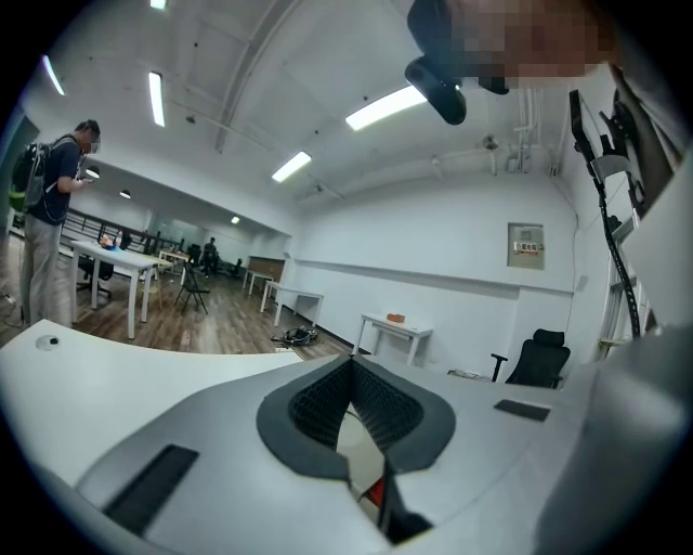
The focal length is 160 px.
Would you say the spot at pixel (386, 236) sits under 3.7 feet away from the camera?
no
Depth-wise, which is further back, the spot at pixel (410, 169) or the spot at pixel (242, 257)?
I'd go with the spot at pixel (242, 257).
How far away from the viewer does the spot at pixel (476, 231) sit?
Depth: 5.6 feet.
